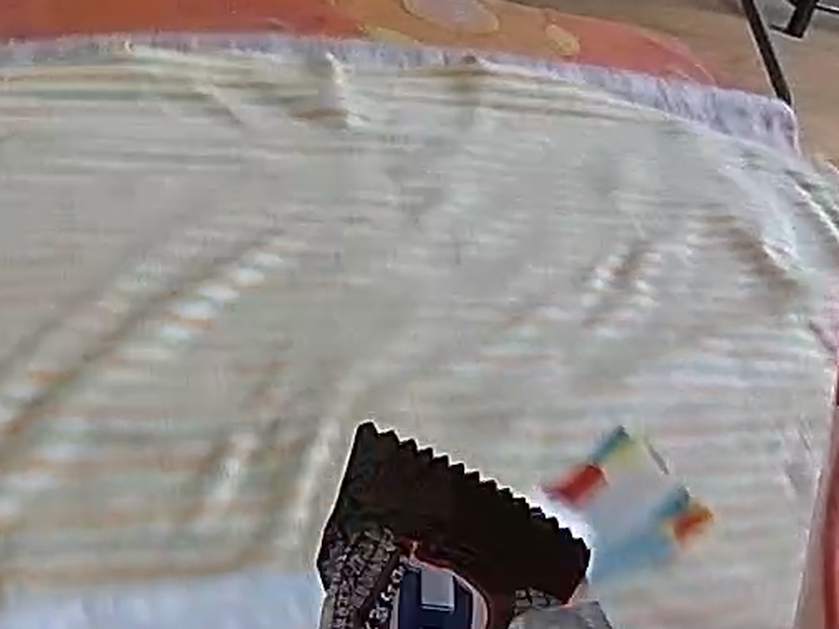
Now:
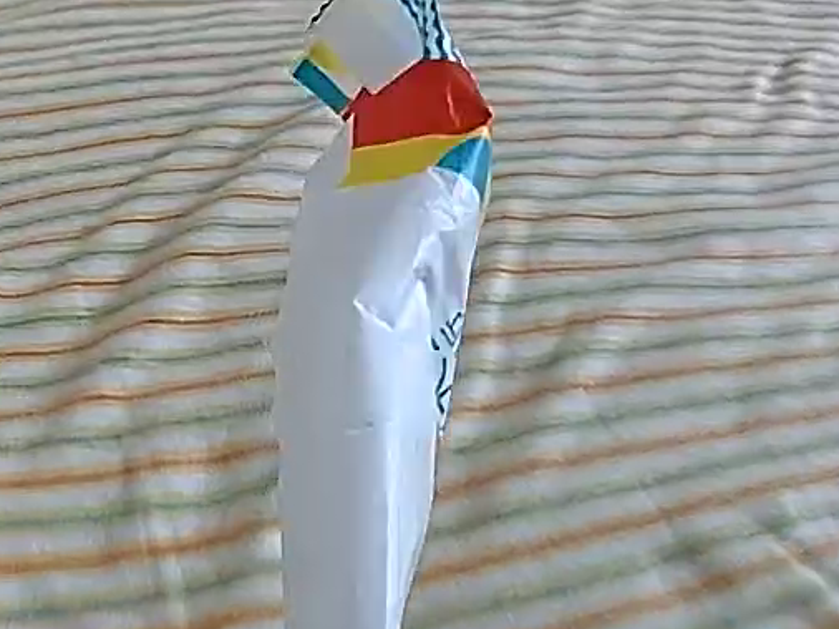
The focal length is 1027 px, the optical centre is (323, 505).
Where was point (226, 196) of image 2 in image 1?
[105, 360]
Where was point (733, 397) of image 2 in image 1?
hidden
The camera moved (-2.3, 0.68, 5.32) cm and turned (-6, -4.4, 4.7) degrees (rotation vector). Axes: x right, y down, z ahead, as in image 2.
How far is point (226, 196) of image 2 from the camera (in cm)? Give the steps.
In image 1: (105, 360)
Lens distortion: too large to triangulate
Depth by eye ≈ 25.0 cm
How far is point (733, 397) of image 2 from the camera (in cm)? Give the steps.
In image 1: hidden, so can't triangulate
Depth by eye ≈ 23.1 cm
